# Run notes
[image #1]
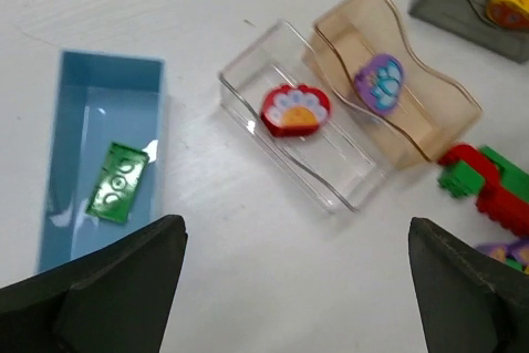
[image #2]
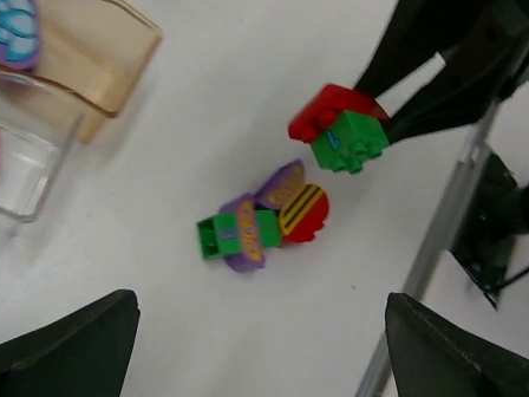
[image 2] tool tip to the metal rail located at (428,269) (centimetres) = 44
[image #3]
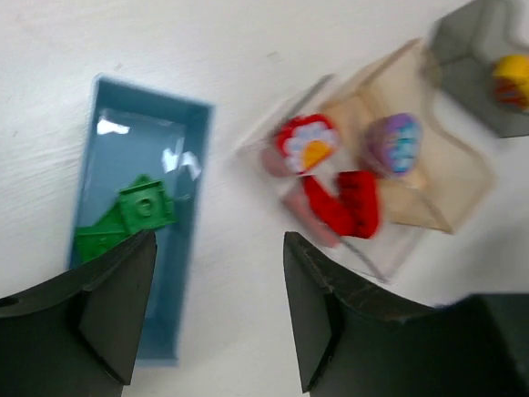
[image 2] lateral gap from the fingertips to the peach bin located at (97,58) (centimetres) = left by 13
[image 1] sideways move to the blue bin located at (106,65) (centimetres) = left by 16
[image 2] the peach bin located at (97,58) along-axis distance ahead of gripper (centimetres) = 25
